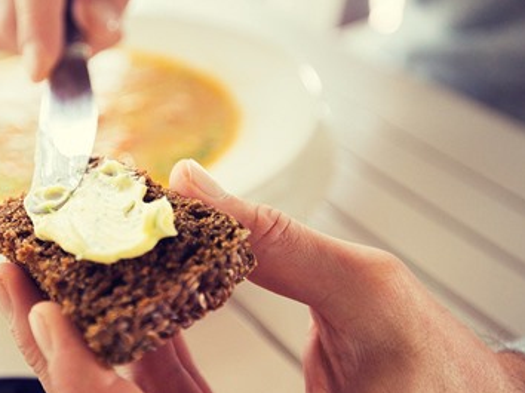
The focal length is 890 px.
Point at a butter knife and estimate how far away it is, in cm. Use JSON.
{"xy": [63, 125], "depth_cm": 37.1}
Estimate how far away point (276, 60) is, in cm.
50.5
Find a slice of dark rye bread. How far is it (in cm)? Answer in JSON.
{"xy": [134, 282], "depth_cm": 27.0}
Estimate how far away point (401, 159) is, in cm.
48.3
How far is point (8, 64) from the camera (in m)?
0.554
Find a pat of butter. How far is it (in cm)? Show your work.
Pixel: (107, 217)
Edges: (34, 226), (172, 209)
Size in pixels = sqrt((172 - 34)^2 + (226 - 209)^2) = 139 px
Physical size ≈ 4.4 cm
Depth = focal length * physical size / size in pixels = 890 * 4.4 / 139 = 28.2 cm
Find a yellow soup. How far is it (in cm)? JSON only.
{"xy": [128, 120], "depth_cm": 50.5}
